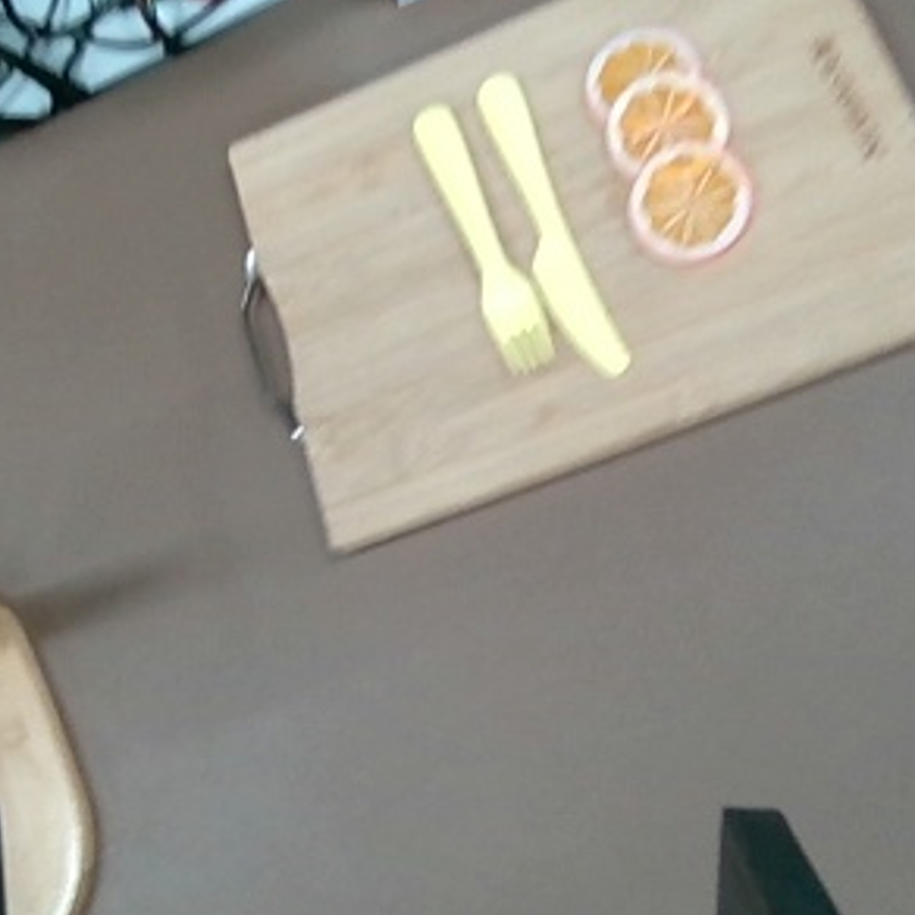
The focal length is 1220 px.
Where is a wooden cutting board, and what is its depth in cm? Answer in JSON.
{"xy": [860, 261], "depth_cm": 55.0}
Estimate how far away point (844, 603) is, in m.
0.53
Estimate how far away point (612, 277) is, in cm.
58.3
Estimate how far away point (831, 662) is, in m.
0.53
